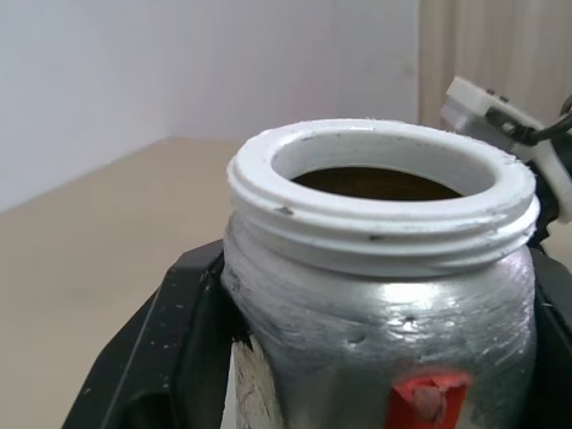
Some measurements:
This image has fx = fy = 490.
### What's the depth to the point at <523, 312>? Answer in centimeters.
Maybe 6.4 centimeters.

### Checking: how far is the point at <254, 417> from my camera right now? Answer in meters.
Around 0.081 meters.

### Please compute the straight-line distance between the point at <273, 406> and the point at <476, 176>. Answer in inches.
Roughly 1.8 inches in a straight line.

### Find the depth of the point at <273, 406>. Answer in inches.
2.8 inches or so.

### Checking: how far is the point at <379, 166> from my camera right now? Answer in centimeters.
8.3 centimeters, roughly.

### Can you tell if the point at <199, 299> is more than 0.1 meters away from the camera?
no

